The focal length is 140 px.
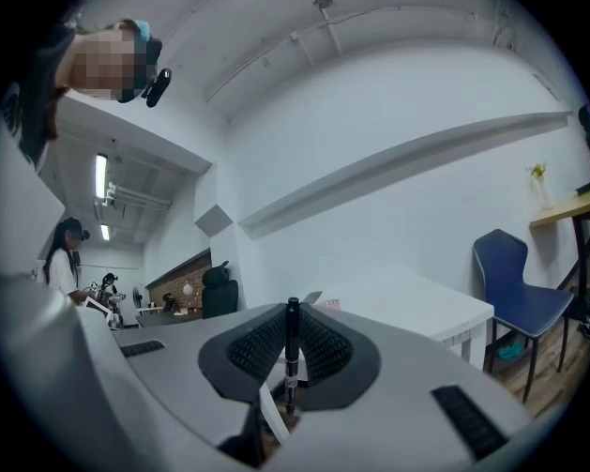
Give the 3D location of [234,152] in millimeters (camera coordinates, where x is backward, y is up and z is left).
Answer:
(-1382, 935, 686)

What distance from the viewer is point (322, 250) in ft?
3.131

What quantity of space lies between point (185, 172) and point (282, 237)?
2646 millimetres

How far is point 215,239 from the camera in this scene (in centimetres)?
125.3

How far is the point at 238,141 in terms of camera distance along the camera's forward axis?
1.382m

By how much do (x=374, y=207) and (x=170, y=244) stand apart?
3.140 meters

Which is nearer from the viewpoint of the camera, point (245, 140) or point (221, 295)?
point (221, 295)

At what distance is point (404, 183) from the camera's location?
737 millimetres

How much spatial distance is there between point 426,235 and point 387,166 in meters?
0.508

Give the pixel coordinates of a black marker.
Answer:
[292,353]

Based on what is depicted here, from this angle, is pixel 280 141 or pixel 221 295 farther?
pixel 280 141

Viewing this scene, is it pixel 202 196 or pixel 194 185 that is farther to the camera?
pixel 194 185

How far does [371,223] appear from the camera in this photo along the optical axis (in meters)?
0.819

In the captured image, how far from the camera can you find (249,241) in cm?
122.0

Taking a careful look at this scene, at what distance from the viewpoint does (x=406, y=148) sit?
659 millimetres

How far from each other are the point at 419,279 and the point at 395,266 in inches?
6.29

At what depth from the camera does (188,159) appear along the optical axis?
3.574 ft

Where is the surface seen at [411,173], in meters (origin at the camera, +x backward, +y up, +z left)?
(-0.717, 0.408, -0.755)
